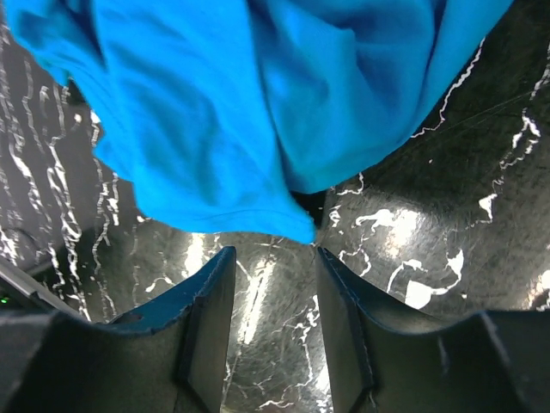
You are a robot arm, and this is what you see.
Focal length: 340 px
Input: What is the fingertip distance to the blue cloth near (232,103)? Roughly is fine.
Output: roughly 7 cm
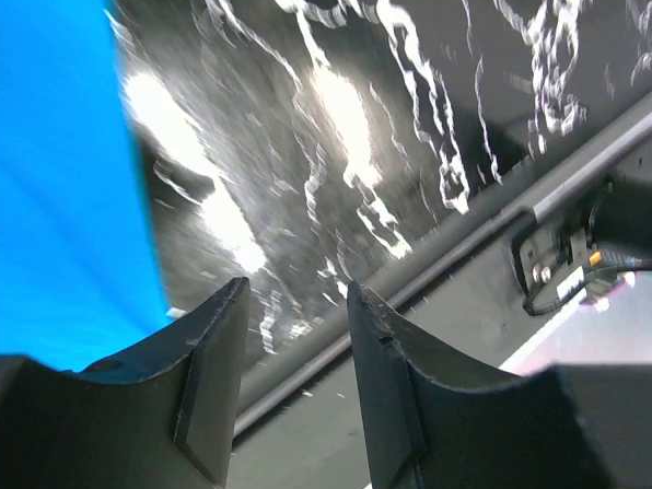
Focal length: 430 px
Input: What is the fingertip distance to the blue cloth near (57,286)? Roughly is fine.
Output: roughly 12 cm
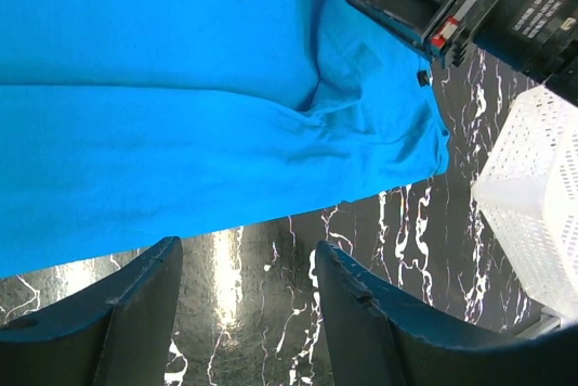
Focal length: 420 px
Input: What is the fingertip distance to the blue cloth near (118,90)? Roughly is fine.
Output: roughly 17 cm
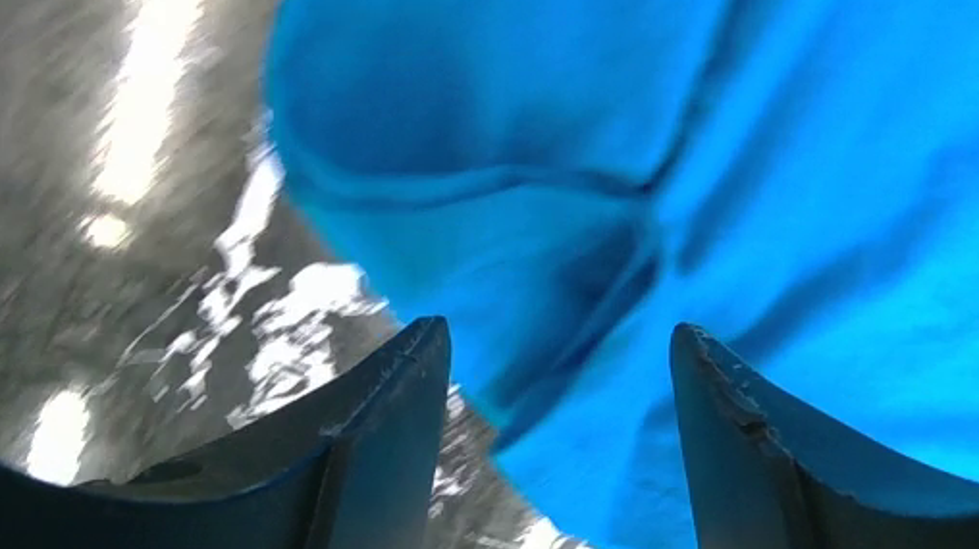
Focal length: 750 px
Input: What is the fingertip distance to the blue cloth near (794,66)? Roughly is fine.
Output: roughly 9 cm
